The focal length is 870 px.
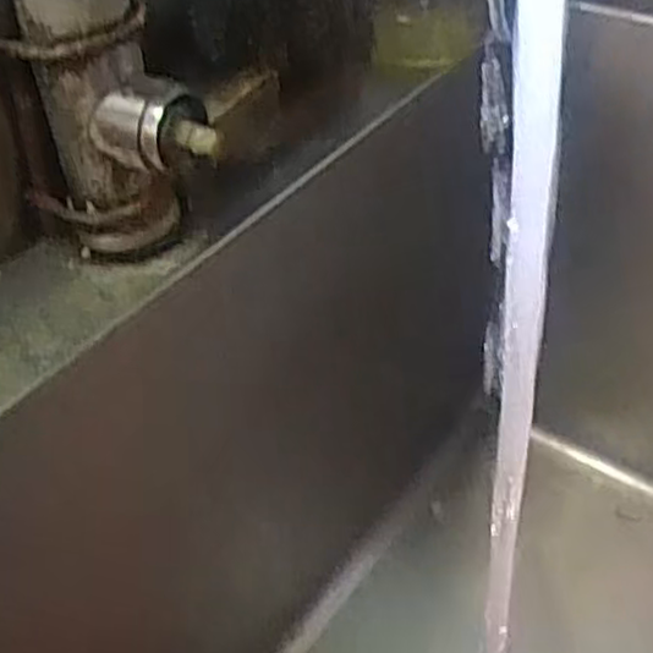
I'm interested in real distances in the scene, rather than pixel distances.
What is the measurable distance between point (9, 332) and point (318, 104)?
20.8 cm

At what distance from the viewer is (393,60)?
529mm

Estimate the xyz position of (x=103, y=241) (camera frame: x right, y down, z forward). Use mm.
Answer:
(-101, -39, 388)

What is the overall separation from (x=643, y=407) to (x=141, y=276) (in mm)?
537

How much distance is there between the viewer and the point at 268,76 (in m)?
0.424

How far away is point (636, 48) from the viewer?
58.6 centimetres

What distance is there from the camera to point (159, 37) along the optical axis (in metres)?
0.395

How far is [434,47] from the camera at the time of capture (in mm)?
533

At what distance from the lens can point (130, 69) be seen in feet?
1.139

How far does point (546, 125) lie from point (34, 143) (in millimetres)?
240

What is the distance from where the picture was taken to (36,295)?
0.378 metres

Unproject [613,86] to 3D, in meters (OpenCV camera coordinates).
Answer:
(0.194, -0.164, 0.612)

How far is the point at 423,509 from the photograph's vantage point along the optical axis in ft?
2.525

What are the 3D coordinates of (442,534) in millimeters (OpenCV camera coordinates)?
(101, 184, 777)

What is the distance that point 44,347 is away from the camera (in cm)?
35.5

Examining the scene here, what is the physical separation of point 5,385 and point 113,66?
0.135 meters

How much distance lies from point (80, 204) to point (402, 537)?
0.481 metres

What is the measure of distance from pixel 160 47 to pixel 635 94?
361mm
